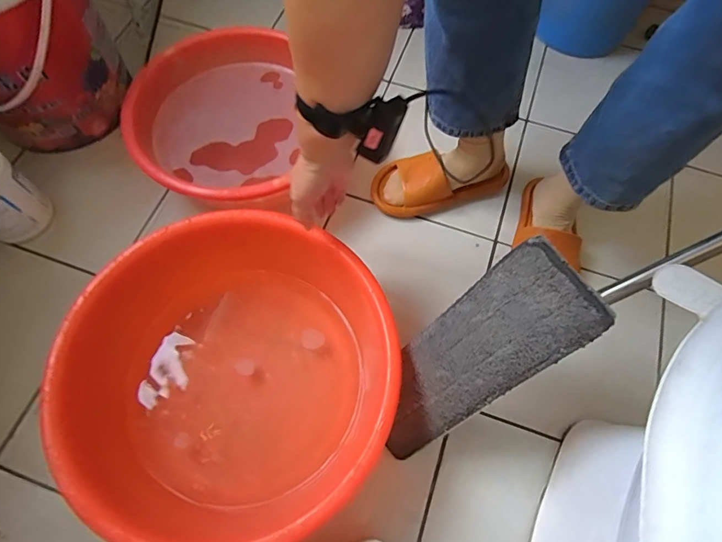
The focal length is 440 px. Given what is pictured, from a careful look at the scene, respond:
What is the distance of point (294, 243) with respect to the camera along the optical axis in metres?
0.649

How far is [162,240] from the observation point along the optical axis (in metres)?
0.625

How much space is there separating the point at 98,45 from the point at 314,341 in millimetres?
648

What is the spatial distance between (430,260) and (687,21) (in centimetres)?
48.4

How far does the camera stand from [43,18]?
658mm

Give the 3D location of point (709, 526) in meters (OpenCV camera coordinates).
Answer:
(0.197, 0.144, 0.244)

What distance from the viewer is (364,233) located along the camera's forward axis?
0.807 m

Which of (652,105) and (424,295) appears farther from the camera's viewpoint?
(424,295)

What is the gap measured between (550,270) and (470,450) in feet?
1.105

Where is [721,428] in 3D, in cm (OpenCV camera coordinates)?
(21.9, 9.5, 26.3)

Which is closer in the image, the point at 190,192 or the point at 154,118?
the point at 190,192

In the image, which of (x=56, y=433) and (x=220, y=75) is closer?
(x=56, y=433)

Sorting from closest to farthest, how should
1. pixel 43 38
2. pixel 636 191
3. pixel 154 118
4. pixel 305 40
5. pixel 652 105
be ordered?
1. pixel 305 40
2. pixel 652 105
3. pixel 636 191
4. pixel 43 38
5. pixel 154 118

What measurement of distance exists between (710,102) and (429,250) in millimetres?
454

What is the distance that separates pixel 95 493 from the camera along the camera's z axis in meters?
0.501

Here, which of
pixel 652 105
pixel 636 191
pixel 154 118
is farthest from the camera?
pixel 154 118

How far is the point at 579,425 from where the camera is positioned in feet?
2.124

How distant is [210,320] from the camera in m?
0.676

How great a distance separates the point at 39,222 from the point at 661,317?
3.565ft

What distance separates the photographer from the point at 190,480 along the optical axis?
0.607 metres

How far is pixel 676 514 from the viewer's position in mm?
261

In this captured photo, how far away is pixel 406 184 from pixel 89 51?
0.594 metres

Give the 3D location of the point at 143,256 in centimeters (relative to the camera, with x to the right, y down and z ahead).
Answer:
(-30.4, -2.0, 61.9)
